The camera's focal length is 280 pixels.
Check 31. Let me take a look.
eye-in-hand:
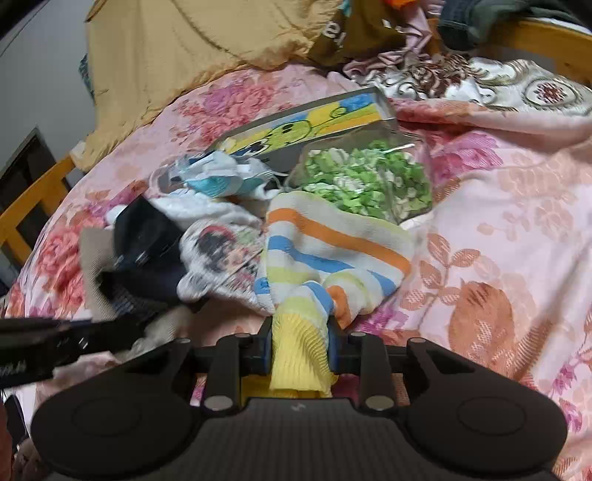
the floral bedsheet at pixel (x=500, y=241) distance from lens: 16.2 cm.
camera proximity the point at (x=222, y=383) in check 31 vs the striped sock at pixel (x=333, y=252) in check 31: The point at (x=222, y=383) in check 31.
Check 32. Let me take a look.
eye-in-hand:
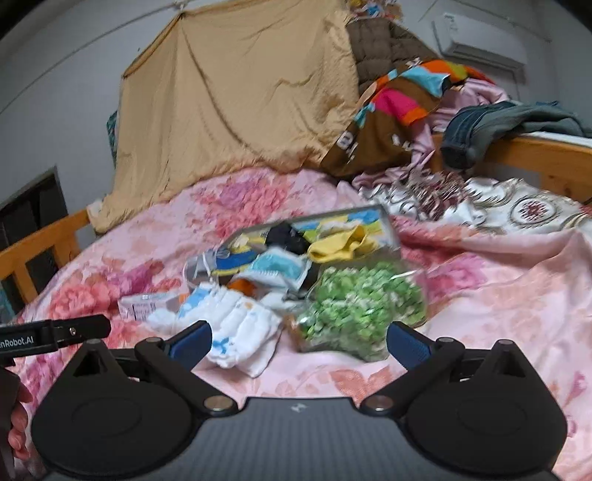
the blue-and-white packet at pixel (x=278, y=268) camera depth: 35.5 cm.
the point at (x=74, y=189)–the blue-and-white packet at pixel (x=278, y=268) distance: 170.5 cm.
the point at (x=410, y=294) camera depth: 28.3 cm.
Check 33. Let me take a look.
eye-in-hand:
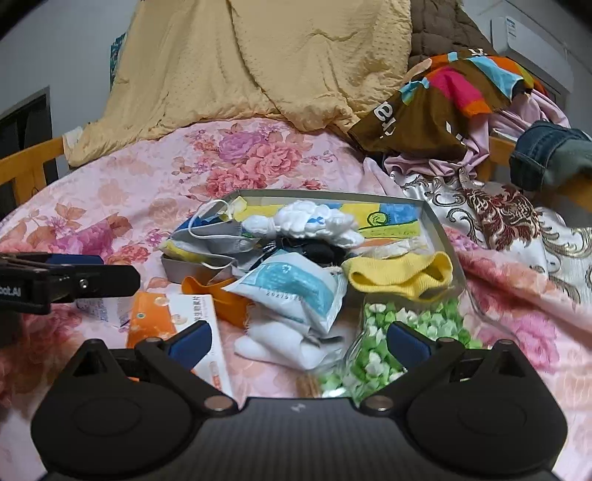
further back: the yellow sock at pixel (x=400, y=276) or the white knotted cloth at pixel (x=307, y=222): The white knotted cloth.
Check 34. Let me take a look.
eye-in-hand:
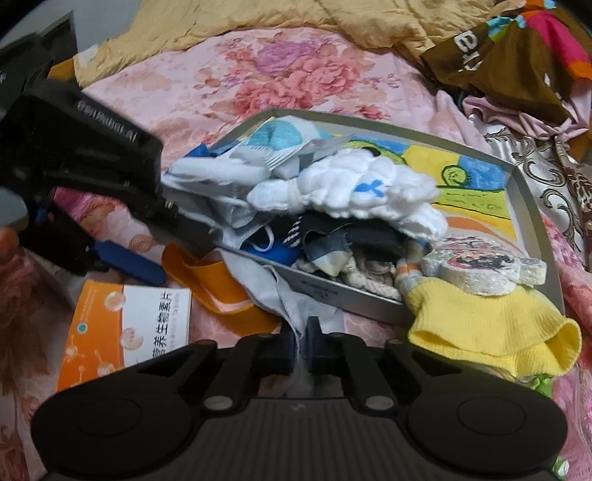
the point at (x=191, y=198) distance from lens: 18.2 cm.
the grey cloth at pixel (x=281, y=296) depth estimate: 16.2 cm.
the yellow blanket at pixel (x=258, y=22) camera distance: 48.0 cm.
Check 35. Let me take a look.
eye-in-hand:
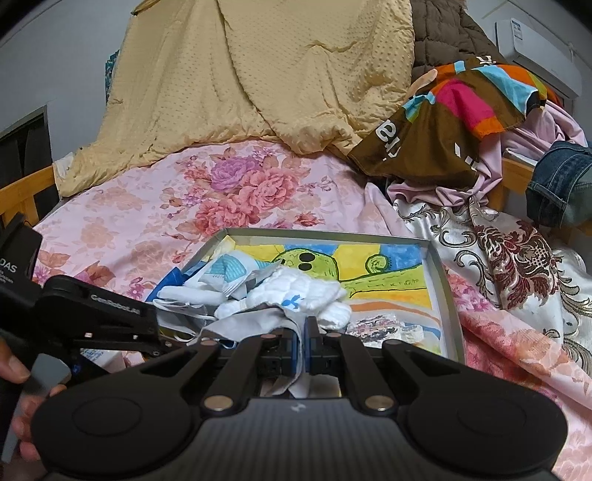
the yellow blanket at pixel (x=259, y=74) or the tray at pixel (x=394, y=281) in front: The tray.
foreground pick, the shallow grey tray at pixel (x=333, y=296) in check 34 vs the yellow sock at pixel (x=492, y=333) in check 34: The yellow sock.
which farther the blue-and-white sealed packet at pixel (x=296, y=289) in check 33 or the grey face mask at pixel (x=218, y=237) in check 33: The grey face mask.
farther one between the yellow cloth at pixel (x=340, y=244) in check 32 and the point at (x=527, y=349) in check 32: The yellow cloth at pixel (x=340, y=244) in check 32.
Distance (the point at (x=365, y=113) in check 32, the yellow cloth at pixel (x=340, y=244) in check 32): 57.9 cm.
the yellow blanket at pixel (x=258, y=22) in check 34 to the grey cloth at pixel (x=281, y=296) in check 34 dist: 68.1 cm.
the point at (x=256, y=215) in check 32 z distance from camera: 80.7 cm.
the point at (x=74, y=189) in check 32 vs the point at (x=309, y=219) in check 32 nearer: The point at (x=309, y=219) in check 32.
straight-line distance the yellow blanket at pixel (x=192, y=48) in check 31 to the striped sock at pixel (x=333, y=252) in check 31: 105.2 cm.
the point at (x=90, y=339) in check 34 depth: 11.6 cm.
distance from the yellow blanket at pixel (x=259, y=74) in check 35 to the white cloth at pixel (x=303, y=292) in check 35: 84.7 cm.
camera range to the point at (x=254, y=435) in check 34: 4.6 cm.
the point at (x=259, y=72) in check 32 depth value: 106.7 cm.
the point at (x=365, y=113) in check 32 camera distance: 73.6 cm.
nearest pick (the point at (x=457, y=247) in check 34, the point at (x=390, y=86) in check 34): The point at (x=457, y=247) in check 34.
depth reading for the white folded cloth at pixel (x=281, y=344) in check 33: 20.5 cm.
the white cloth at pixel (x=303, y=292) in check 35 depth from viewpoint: 24.3 cm.
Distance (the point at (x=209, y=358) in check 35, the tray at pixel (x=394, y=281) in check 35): 33.5 cm.
